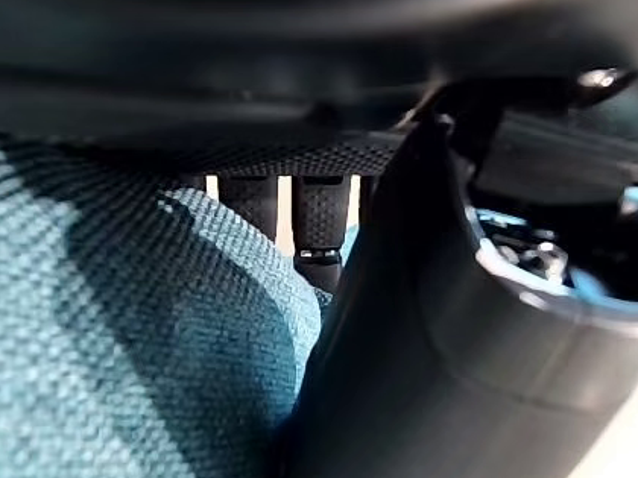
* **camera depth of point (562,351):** 2.5 inches
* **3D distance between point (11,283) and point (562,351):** 3.0 inches
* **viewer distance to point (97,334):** 2.8 inches
